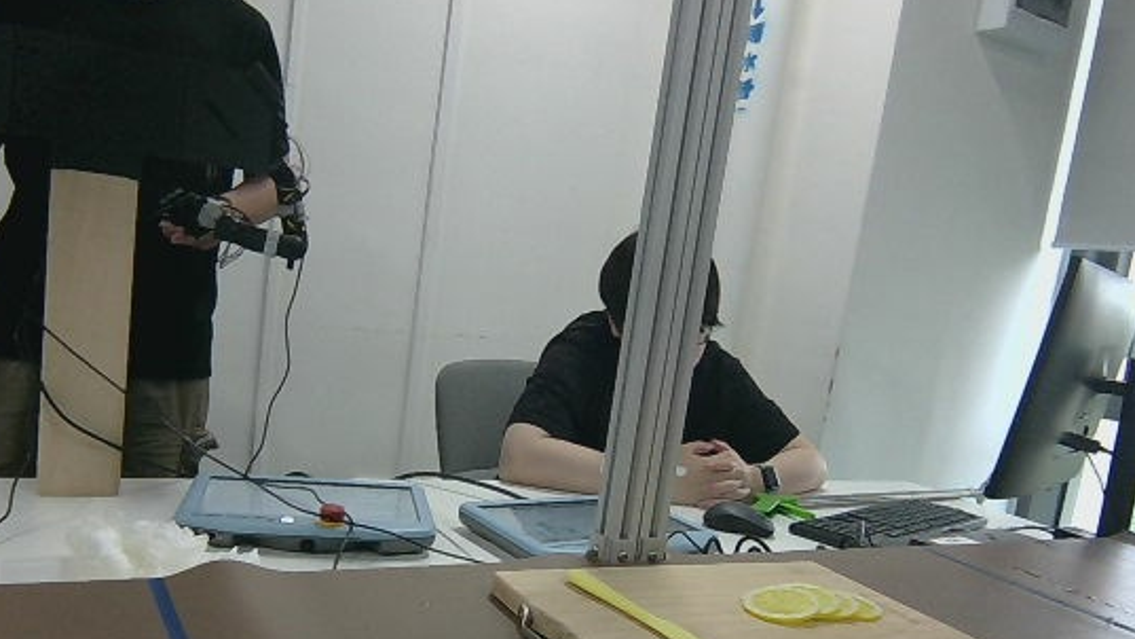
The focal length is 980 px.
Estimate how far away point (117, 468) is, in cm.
125.2
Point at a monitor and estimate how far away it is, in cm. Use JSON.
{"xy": [1100, 305], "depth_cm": 129.5}
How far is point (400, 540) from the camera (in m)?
1.143
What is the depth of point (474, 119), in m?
2.727
